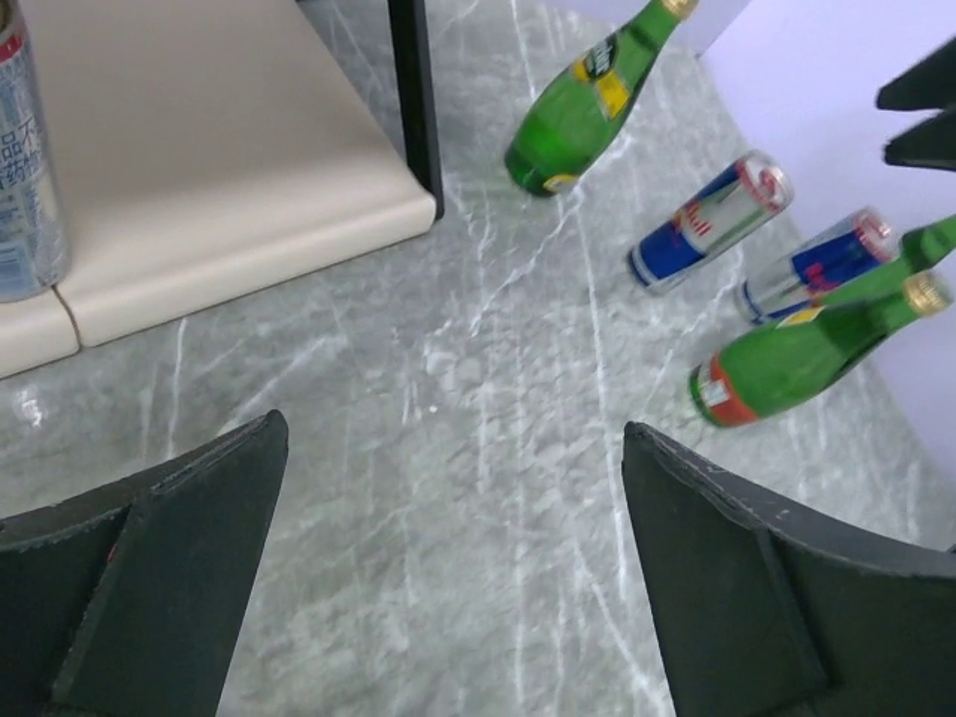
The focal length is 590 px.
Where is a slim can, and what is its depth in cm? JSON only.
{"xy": [752, 190], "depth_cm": 42.8}
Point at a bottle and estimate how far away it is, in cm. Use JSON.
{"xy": [578, 112], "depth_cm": 43.7}
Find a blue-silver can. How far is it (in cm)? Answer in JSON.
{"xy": [32, 227], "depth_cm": 22.6}
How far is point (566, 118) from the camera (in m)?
0.44
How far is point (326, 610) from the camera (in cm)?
29.1
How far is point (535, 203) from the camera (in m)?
0.51
